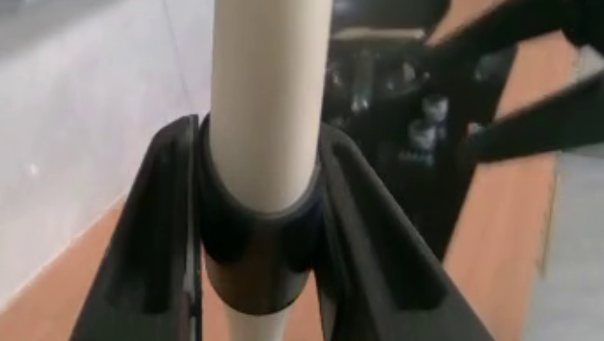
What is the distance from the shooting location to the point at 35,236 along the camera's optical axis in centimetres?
70.6

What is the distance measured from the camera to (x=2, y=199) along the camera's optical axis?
2.134ft

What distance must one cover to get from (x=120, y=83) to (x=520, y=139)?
0.68 meters

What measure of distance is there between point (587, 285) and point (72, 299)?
4.750ft

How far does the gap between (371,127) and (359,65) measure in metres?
0.12

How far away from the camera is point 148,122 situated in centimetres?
89.0

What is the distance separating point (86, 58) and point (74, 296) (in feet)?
1.05

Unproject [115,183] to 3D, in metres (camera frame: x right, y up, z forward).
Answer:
(-0.283, -0.019, 0.838)

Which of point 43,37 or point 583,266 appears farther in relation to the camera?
point 583,266

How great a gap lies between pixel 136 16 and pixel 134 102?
0.427 ft

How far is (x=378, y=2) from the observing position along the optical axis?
45.76 inches

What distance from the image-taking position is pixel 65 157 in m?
0.74

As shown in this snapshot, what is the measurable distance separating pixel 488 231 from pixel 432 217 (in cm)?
6.8

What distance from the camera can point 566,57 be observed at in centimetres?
109.4

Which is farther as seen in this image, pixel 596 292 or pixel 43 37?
pixel 596 292

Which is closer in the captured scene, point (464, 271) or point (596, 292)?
point (464, 271)

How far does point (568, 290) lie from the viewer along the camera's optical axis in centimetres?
166.5

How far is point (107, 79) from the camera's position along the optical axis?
0.80m

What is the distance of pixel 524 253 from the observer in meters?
0.72

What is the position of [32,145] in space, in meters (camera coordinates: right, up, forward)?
(-0.341, 0.033, 0.683)

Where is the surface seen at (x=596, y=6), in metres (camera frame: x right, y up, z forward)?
(0.125, 0.071, 0.270)
